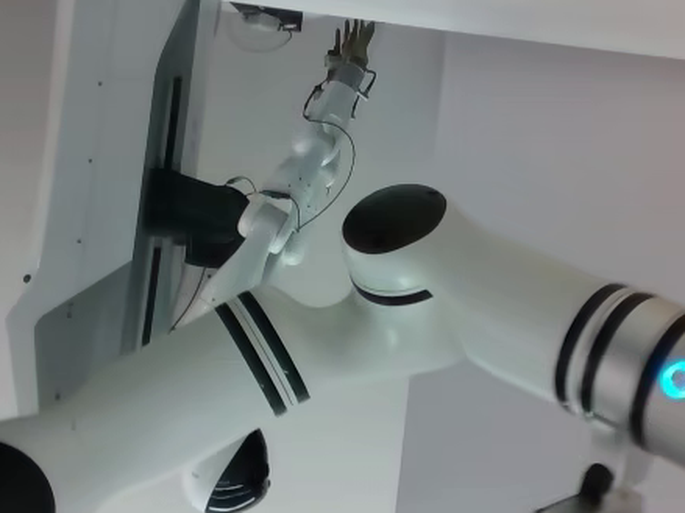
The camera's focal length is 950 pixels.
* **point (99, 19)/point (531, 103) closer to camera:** Point (531, 103).
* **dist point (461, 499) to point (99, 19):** 152.5 cm.
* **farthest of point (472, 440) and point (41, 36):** Point (41, 36).
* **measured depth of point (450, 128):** 77.7 cm.
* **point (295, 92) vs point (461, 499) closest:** Point (461, 499).
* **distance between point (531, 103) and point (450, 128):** 6.9 cm.
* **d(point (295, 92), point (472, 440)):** 196.2 cm.
